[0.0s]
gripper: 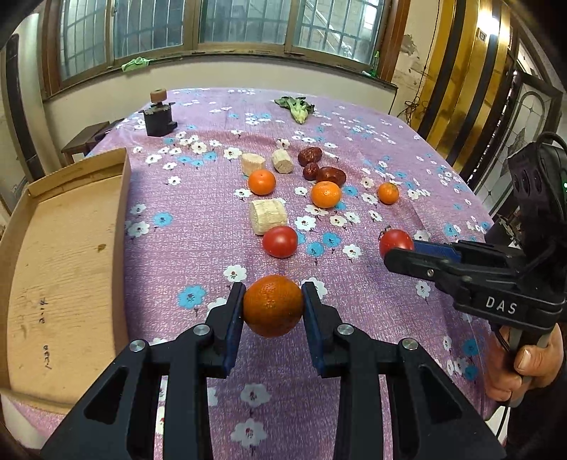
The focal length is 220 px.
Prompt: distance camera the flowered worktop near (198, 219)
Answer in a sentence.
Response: The range from the camera to the flowered worktop near (198, 219) is 22.9 centimetres.

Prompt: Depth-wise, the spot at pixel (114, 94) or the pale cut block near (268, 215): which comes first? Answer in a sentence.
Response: Of the two, the spot at pixel (114, 94) and the pale cut block near (268, 215), the one nearest the camera is the pale cut block near (268, 215).

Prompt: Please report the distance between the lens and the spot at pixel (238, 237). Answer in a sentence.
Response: The distance from the camera to the spot at pixel (238, 237) is 21.9 centimetres.

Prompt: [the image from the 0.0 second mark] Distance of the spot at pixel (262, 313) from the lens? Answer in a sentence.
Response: The spot at pixel (262, 313) lies at roughly 9.9 centimetres from the camera.

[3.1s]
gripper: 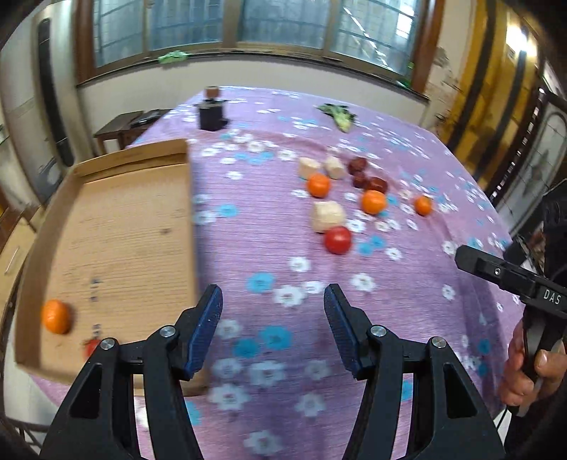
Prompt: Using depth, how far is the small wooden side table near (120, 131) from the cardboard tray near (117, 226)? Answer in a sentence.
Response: distance from the small wooden side table near (120, 131) to the cardboard tray near (117, 226) is roughly 129.5 centimetres

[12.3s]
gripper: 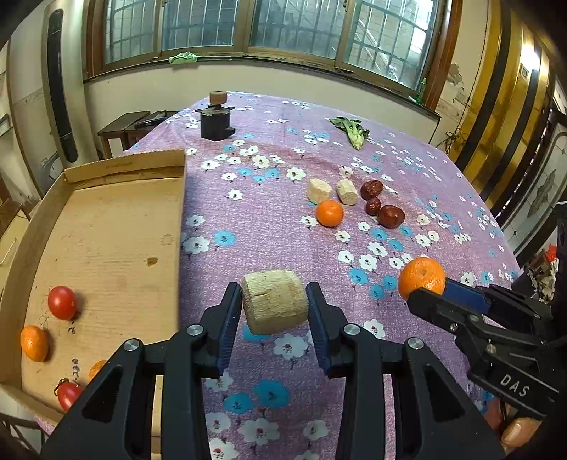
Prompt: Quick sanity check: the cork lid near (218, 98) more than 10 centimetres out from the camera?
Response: Yep.

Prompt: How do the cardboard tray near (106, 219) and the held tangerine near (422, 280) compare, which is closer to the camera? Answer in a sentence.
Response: Depth-wise, of the cardboard tray near (106, 219) and the held tangerine near (422, 280), the nearer is the held tangerine.

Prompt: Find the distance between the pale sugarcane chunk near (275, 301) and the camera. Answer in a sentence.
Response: The camera sees the pale sugarcane chunk near (275, 301) at a depth of 10.3 centimetres.

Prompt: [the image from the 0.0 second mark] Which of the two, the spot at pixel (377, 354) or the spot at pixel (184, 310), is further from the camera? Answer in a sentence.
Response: Between the spot at pixel (377, 354) and the spot at pixel (184, 310), the more distant from the lens is the spot at pixel (184, 310).

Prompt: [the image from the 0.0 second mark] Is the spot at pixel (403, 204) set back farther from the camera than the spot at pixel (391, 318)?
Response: Yep.

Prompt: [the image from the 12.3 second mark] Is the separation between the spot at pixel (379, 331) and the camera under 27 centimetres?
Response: Yep.

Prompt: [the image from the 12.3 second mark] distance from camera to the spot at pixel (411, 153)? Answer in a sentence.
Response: Looking through the camera, the spot at pixel (411, 153) is about 51.4 centimetres away.

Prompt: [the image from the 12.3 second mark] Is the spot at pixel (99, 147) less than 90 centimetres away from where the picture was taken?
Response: Nope.

